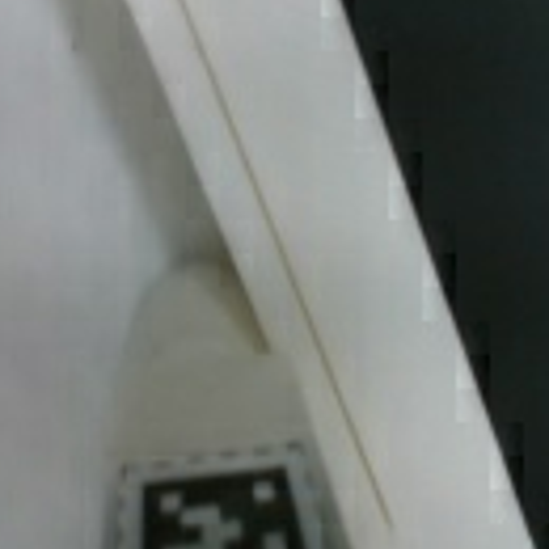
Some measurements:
Depth estimate for point [508, 40], please. Roughly is fine. 0.14 meters
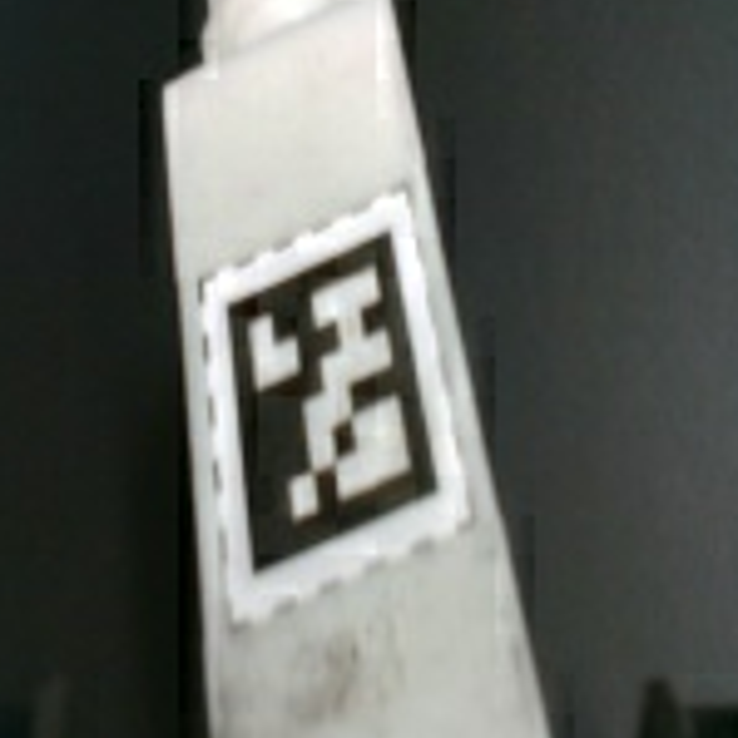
Depth estimate for point [245, 507], please. Roughly is fine. 0.08 meters
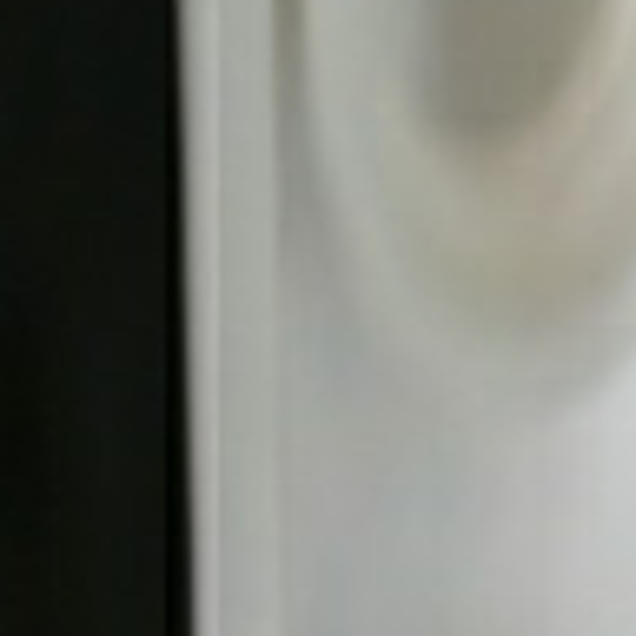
Depth estimate for point [433, 394], please. Roughly is fine. 0.11 meters
